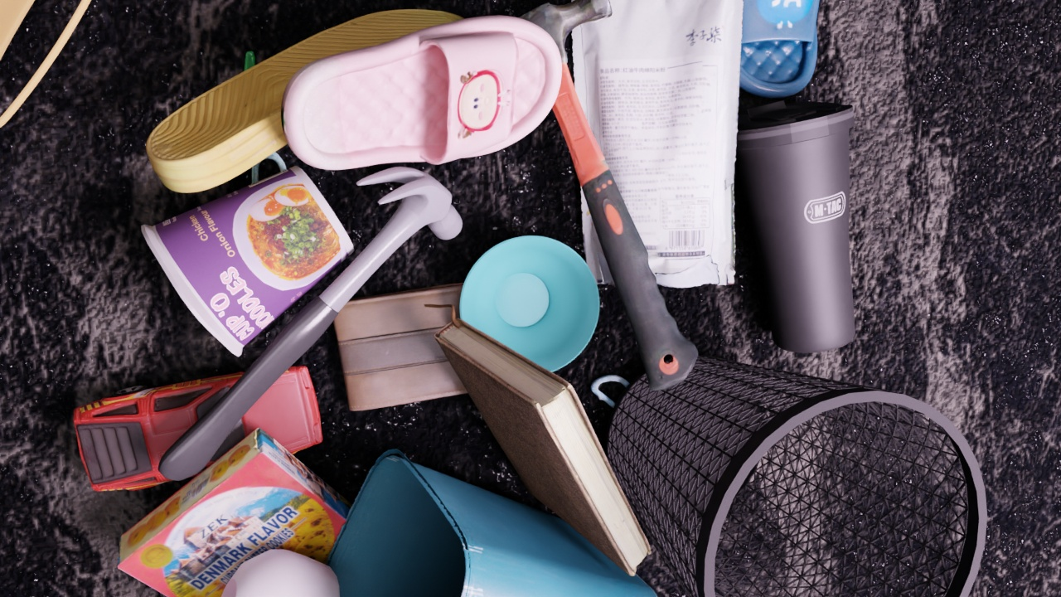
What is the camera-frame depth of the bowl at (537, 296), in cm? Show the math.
Opposite edges: (476, 261), (595, 330)
True span across the line of sight ≈ 12.2 cm
Span in pixels = √((595 − 476)² + (330 − 261)²) = 138 px
Focal length ≈ 760 px
Distance from the camera = focal length × true span ÷ span in pixels = 760 × 12.2 ÷ 138 = 67.2 cm
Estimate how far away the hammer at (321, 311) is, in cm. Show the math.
Opposite edges: (159, 465), (451, 197)
True span across the line of sight ≈ 31.2 cm
Span in pixels = √((451 − 159)² + (465 − 197)²) = 396 px
Distance from the camera = focal length × true span ÷ span in pixels = 760 × 31.2 ÷ 396 = 59.9 cm
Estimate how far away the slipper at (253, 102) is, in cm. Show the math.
Opposite edges: (163, 184), (448, 12)
True span across the line of sight ≈ 26.1 cm
Span in pixels = √((448 − 163)² + (184 − 12)²) = 333 px
Distance from the camera = focal length × true span ÷ span in pixels = 760 × 26.1 ÷ 333 = 59.6 cm
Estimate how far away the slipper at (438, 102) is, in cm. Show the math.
Opposite edges: (283, 129), (560, 67)
True span across the line of sight ≈ 21.0 cm
Span in pixels = √((560 − 283)² + (129 − 67)²) = 284 px
Distance from the camera = focal length × true span ÷ span in pixels = 760 × 21.0 ÷ 284 = 56.2 cm
